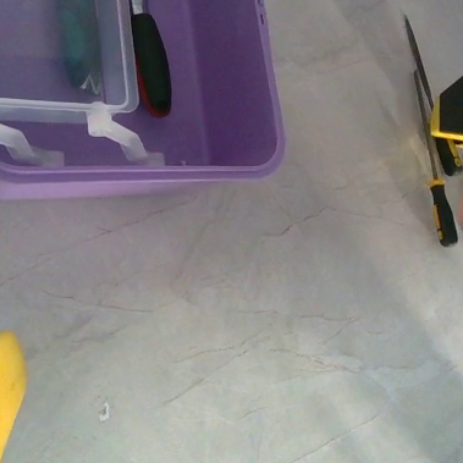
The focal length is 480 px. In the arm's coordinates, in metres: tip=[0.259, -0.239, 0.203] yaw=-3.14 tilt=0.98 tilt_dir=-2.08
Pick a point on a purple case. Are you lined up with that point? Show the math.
Purple case: pixel (225, 66)
Where the gripper would land if lowered straight down: (39, 358)
Offset right in the image ~ 0.075 m
Offset up in the image ~ 0.171 m
Image right, in the arm's axes = (cos(yaw), sin(yaw)) = (cos(-3.14), sin(-3.14)) = (-1.000, -0.002)
Image up, in the arm's axes = (-sin(yaw), cos(yaw)) = (0.002, -1.000)
Move = offset right * image right + offset up * image up = 0.075 * (-1.000, -0.002) + 0.171 * (0.002, -1.000) = (-0.075, -0.171) m
Target = tip + move = (0.259, -0.239) + (-0.075, -0.171) = (0.184, -0.410) m
Distance to move = sqrt((-0.075)**2 + (-0.171)**2) = 0.187 m
Lined up (within 0.02 m)? 0.187 >= 0.02, so no
